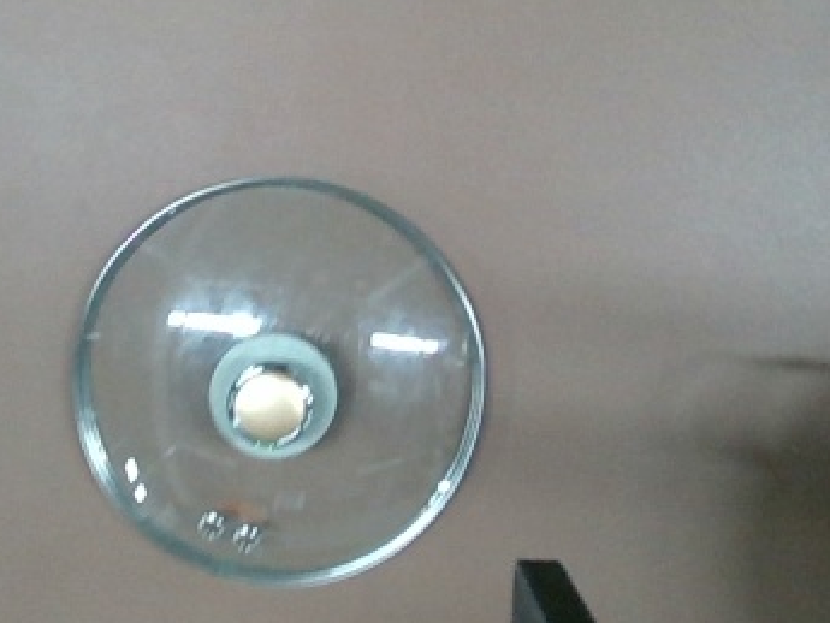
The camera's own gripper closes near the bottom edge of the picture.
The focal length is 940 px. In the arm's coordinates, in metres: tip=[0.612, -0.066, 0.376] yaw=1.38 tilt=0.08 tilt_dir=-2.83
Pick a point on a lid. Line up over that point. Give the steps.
Lid: at (282, 345)
Spot straight below the gripper: (306, 360)
Offset right in the picture ≈ -0.014 m
Offset up in the picture ≈ 0.008 m
Picture right, in the arm's axes = (cos(yaw), sin(yaw)) = (cos(1.38), sin(1.38)) = (0.190, 0.982)
Picture up, in the arm's axes = (-sin(yaw), cos(yaw)) = (-0.982, 0.190)
Move = offset right × picture right + offset up × picture up = -0.014 × (0.190, 0.982) + 0.008 × (-0.982, 0.190) = (-0.011, -0.012) m
New position = tip + move = (0.612, -0.066) + (-0.011, -0.012) = (0.601, -0.078) m
Length of the move = √((-0.011)² + (-0.012)²) = 0.016 m
Lined up to begin with (within 0.02 m)? 0.016 < 0.02, so yes
